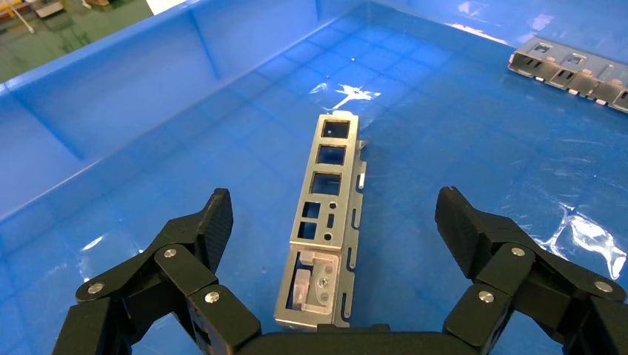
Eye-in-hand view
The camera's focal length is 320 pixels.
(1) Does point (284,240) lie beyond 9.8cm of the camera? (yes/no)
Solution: yes
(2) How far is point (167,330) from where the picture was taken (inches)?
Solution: 6.6in
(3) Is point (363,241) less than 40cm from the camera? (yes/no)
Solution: yes
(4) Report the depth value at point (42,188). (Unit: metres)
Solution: 0.228m
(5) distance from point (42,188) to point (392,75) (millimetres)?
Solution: 278mm
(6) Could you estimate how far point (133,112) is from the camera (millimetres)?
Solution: 245mm
